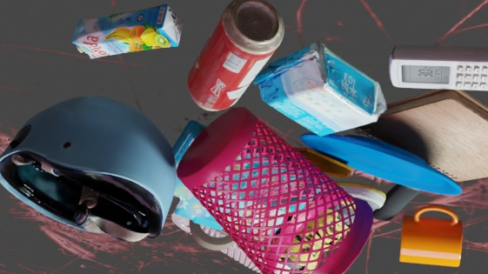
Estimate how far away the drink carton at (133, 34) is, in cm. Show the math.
Edge pixels: (71, 40), (181, 25)
True size across the line of sight ≈ 12.3 cm
Apparent size = √((181 − 71)² + (40 − 25)²) = 111 px
Focal length ≈ 800 px
Depth = focal length × true size / apparent size = 800 × 12.3 / 111 = 88.6 cm
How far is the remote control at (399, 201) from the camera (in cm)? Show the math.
Edge pixels: (376, 219), (409, 187)
True size across the line of sight ≈ 7.2 cm
Apparent size = √((409 − 376)² + (219 − 187)²) = 46 px
Depth = focal length × true size / apparent size = 800 × 7.2 / 46 = 125.2 cm
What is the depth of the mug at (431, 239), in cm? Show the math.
Edge pixels: (401, 235), (463, 235)
True size across the line of sight ≈ 10.1 cm
Apparent size = 463 − 401 = 62 px
Depth = focal length × true size / apparent size = 800 × 10.1 / 62 = 130.3 cm
